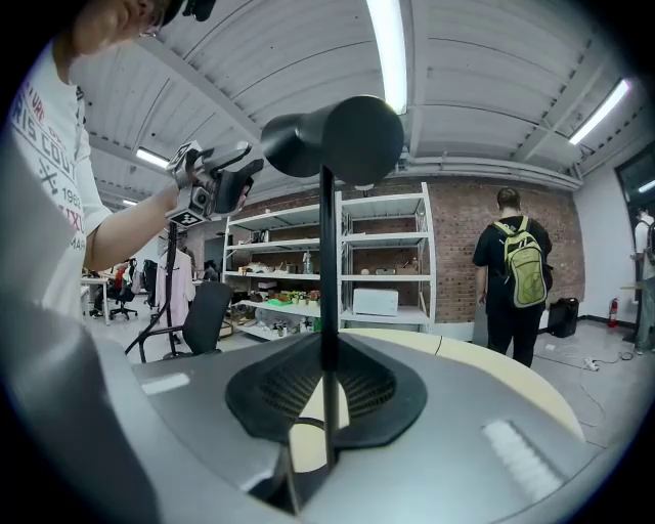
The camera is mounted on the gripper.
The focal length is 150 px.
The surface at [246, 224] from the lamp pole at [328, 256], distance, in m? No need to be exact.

2.6

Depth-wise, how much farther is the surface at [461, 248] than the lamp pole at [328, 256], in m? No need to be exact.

1.6

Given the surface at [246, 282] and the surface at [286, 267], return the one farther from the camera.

surface at [246, 282]

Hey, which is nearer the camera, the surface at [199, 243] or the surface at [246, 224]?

surface at [246, 224]

